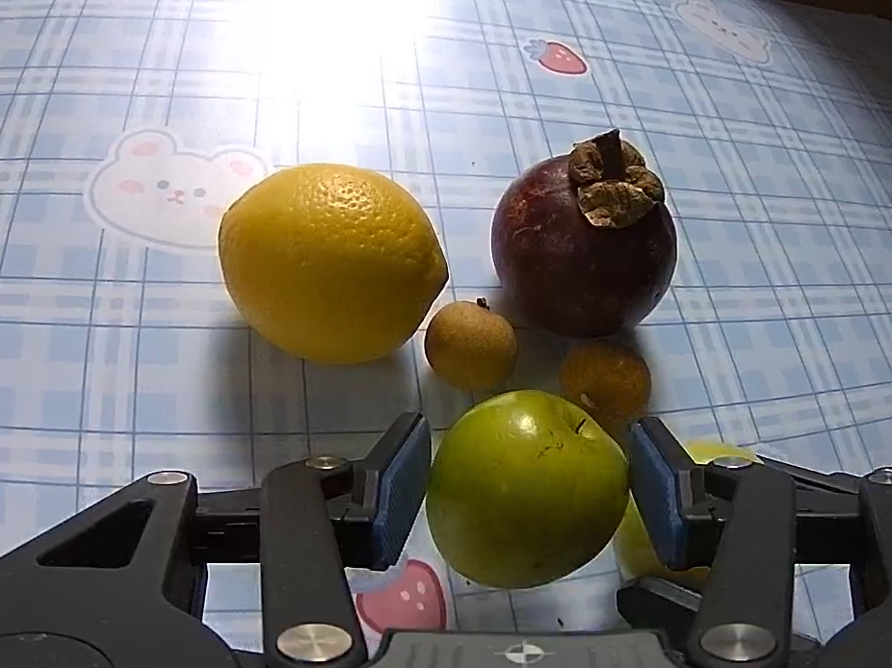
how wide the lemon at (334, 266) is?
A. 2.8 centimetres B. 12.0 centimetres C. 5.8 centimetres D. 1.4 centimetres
C
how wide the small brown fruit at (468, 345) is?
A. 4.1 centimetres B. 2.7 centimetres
B
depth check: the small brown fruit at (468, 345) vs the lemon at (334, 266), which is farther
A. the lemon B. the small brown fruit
B
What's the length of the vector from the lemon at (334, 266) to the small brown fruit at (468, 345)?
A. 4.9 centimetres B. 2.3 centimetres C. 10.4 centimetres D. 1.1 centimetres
A
